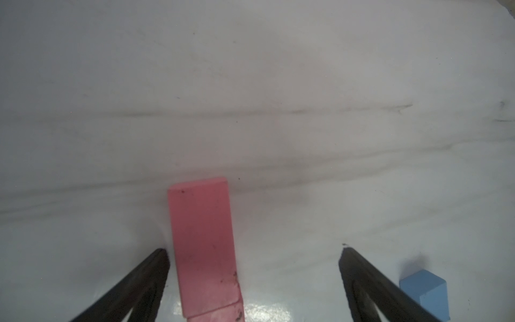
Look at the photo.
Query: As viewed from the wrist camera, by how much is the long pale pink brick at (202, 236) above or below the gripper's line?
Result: up 16 millimeters
